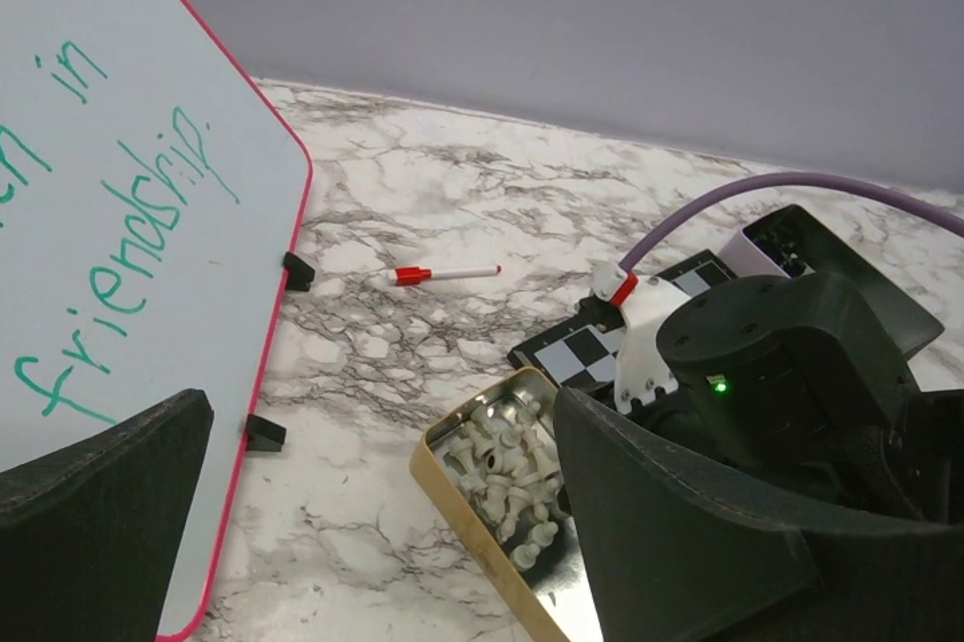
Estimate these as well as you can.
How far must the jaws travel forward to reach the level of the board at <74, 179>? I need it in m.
Roughly 0.191 m.
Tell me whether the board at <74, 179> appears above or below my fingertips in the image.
In the image, the board at <74, 179> is above the fingertips.
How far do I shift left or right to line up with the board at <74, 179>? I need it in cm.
My estimate is 17.9 cm left.
